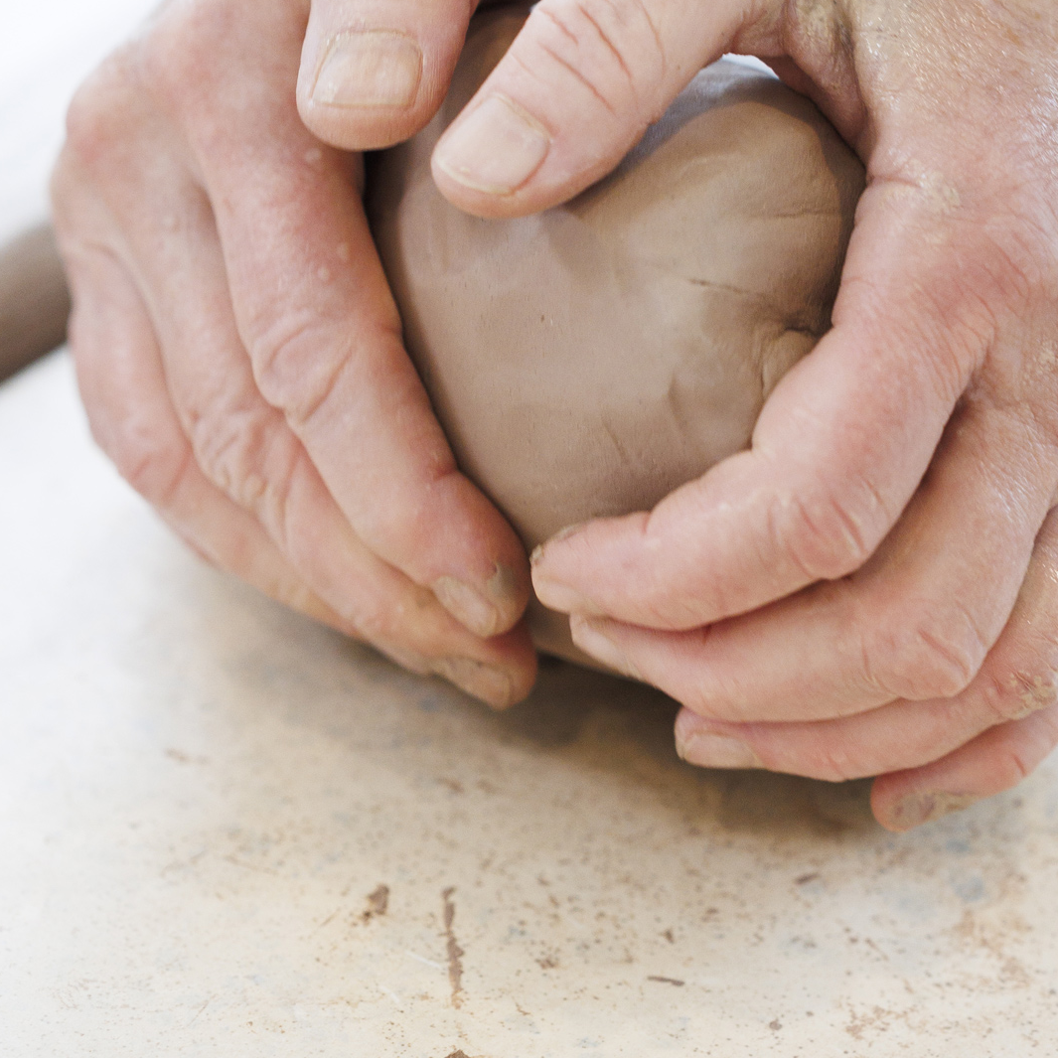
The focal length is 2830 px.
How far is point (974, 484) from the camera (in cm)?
39.6
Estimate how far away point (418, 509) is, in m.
0.425
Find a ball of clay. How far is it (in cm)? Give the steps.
Location: (621, 297)
Edge pixels: (452, 436), (830, 123)
Apparent span = sqrt((830 - 452)^2 + (436 - 123)^2) = 491 px
Actual span ≈ 7.2 cm
Distance from the camera = focal length * actual span / apparent span = 2830 * 7.2 / 491 = 41.5 cm
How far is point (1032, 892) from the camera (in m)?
0.428
